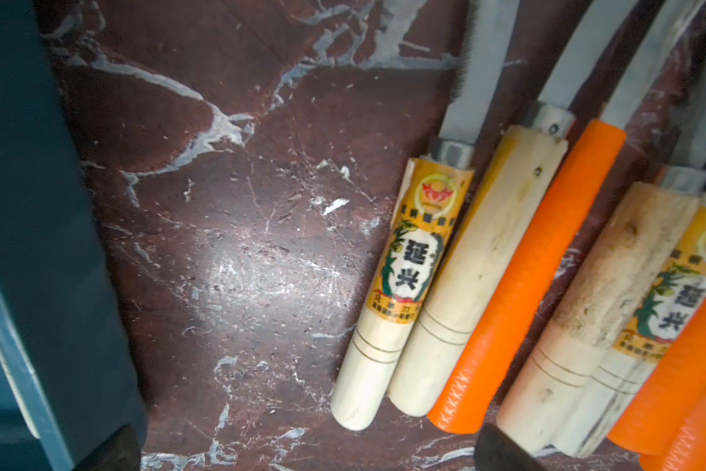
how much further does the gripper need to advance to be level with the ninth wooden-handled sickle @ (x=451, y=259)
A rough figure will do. not in view
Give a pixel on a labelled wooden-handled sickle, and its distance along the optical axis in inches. (x=398, y=276), 5 inches
